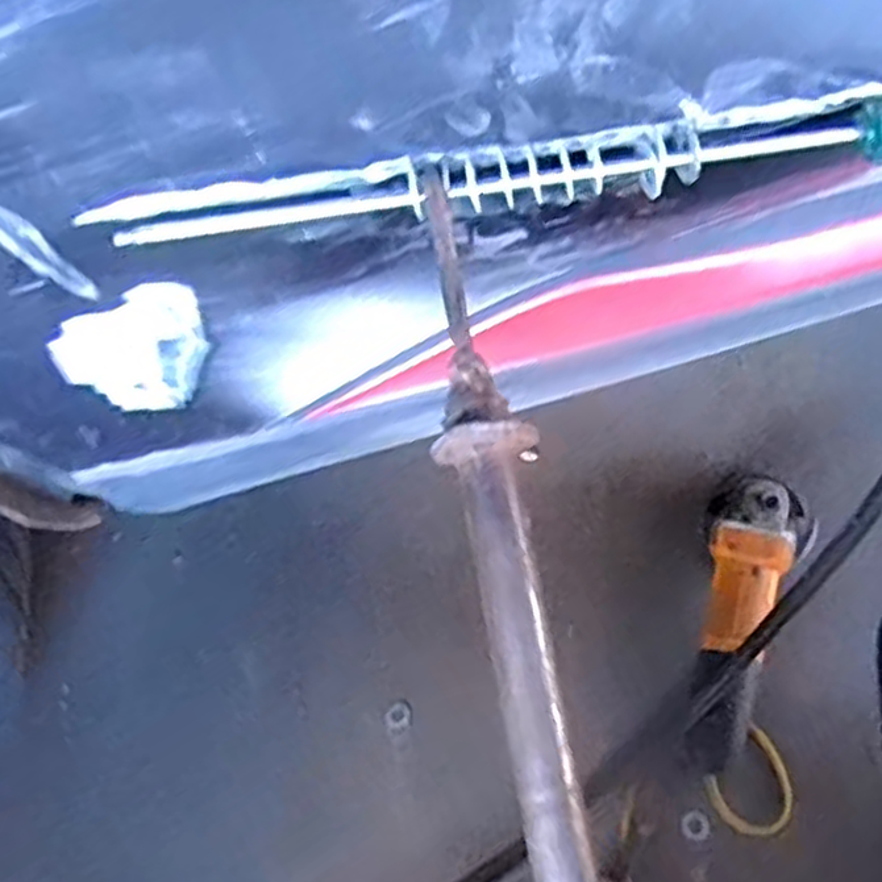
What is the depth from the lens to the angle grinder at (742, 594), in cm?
83.1
